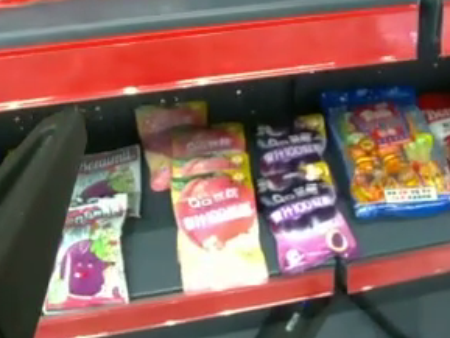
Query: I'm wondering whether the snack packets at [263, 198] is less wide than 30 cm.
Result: Yes.
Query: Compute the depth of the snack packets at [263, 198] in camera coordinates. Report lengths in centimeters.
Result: It's roughly 73.7 cm from the lens.
